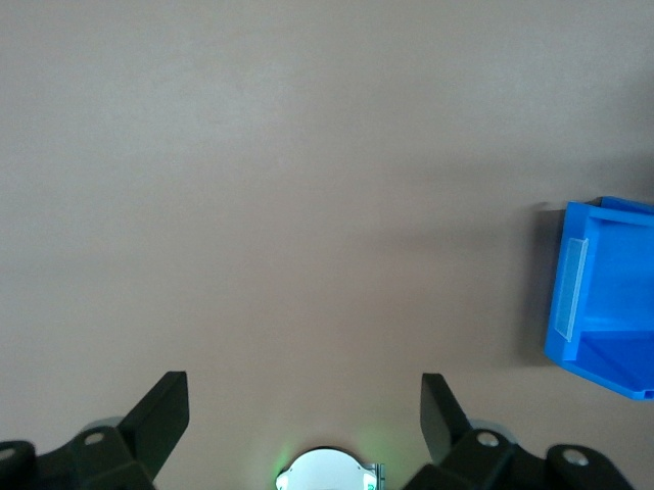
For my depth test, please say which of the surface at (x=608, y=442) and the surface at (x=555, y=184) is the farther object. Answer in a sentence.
Between the surface at (x=608, y=442) and the surface at (x=555, y=184), the greater distance from the camera belongs to the surface at (x=608, y=442).
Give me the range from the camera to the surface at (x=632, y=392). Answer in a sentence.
In camera coordinates, the surface at (x=632, y=392) has a depth of 517 mm.
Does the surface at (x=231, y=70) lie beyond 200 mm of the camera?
yes
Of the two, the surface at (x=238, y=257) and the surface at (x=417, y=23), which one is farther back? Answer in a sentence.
Measured from the camera, the farther of the surface at (x=238, y=257) and the surface at (x=417, y=23) is the surface at (x=238, y=257).
